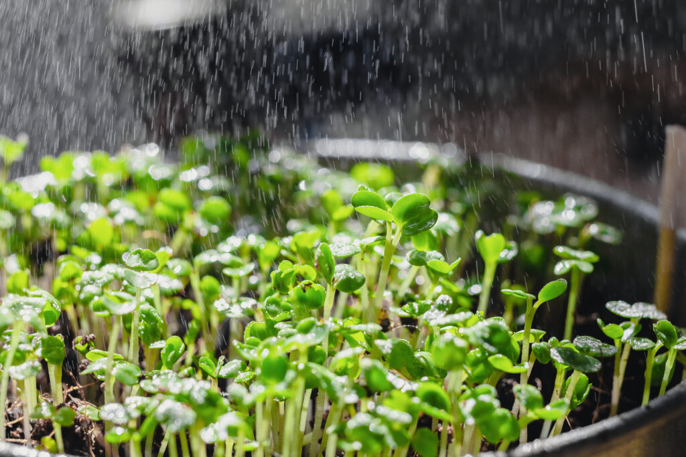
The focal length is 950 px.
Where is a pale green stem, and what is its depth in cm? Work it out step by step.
Location: (386, 265)
Edges: (376, 312), (390, 223)
Apparent span = sqrt((390 - 376)^2 + (312 - 223)^2) = 90 px
Real span: about 3.2 cm
Distance = focal length * real span / apparent span = 950 * 3.2 / 90 = 33.8 cm
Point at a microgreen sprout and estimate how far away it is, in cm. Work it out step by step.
Location: (576, 279)
Edges: (569, 339), (575, 249)
Apparent span = sqrt((575 - 569)^2 + (339 - 249)^2) = 90 px
Real span: about 3.4 cm
Distance = focal length * real span / apparent span = 950 * 3.4 / 90 = 35.9 cm
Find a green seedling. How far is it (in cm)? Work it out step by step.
Location: (528, 320)
Edges: (520, 439), (549, 282)
Apparent span = sqrt((549 - 520)^2 + (439 - 282)^2) = 160 px
Real span: about 5.3 cm
Distance = focal length * real span / apparent span = 950 * 5.3 / 160 = 31.5 cm
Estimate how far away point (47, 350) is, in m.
0.310
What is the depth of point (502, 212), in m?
0.477
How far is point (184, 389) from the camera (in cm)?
27.9
